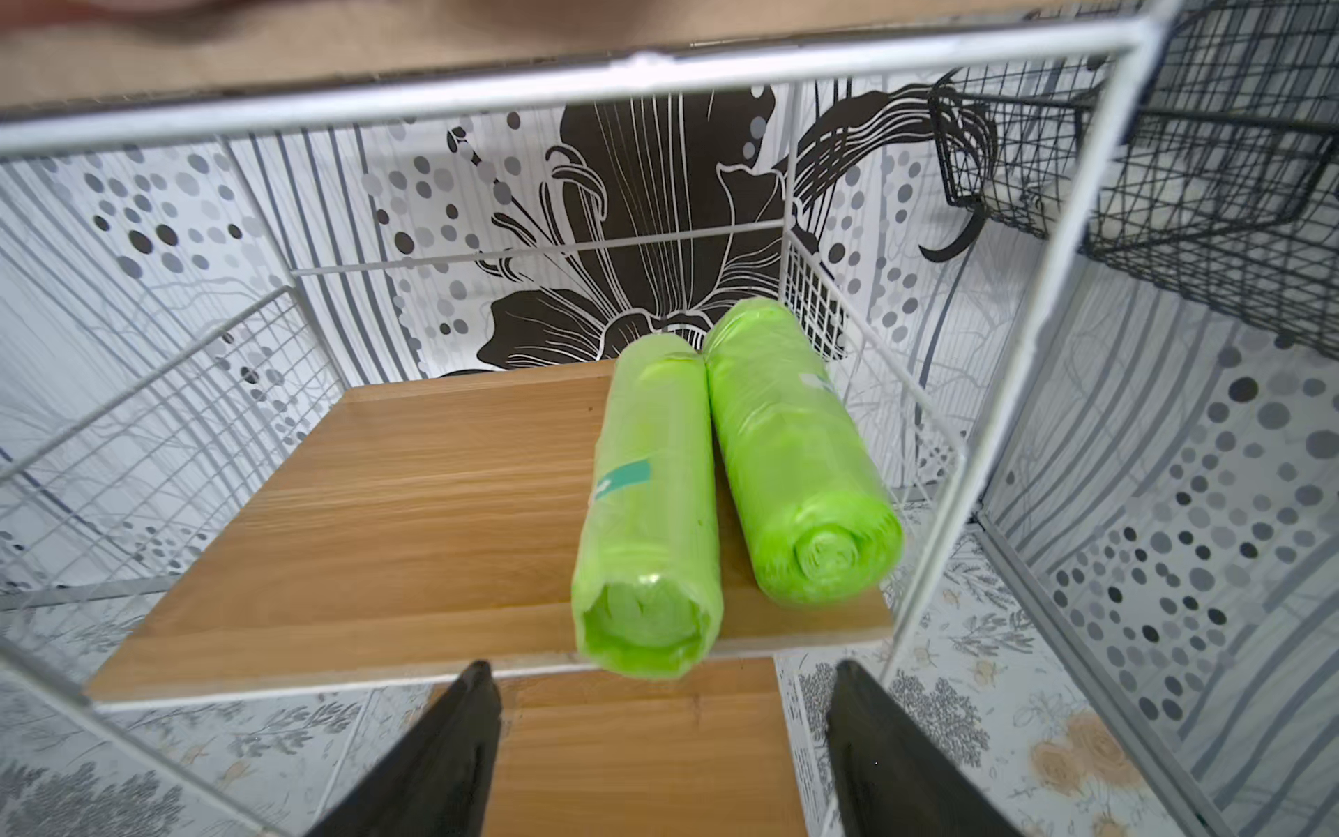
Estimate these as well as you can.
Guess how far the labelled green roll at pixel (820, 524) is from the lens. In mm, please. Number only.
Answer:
142
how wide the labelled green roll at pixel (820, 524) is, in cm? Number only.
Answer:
4.6
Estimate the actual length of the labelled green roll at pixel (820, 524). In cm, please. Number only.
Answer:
13.5
